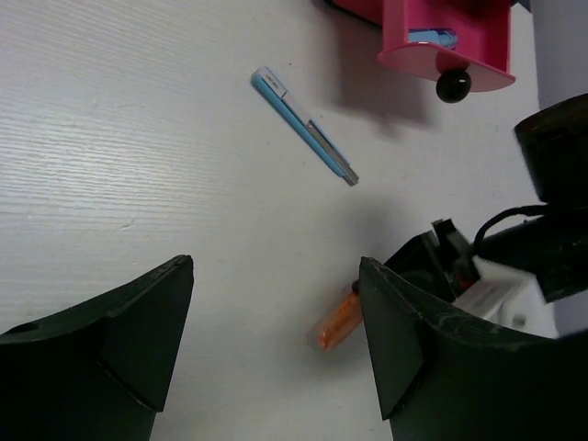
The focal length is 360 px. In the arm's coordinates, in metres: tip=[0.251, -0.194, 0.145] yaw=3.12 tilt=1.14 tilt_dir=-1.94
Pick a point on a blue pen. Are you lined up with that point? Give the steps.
Blue pen: pixel (305, 135)
Where the gripper would land if it went straight down: (168, 267)
Error right in the picture ≈ 0.114 m
Error up in the picture ≈ 0.120 m
Picture right, in the arm's axes = (cos(yaw), sin(yaw)) = (cos(3.12), sin(3.12)) = (-1.000, 0.022)
Picture up, in the arm's axes = (-sin(yaw), cos(yaw)) = (-0.022, -1.000)
Move = error right × picture right + error up × picture up = 0.114 × (-1.000, 0.022) + 0.120 × (-0.022, -1.000) = (-0.117, -0.117) m
New position = tip + move = (0.251, -0.194) + (-0.117, -0.117) = (0.134, -0.311) m
Distance to move = √((-0.117)² + (-0.117)²) = 0.165 m
Lined up (within 0.02 m)? 0.165 ≥ 0.02, so no
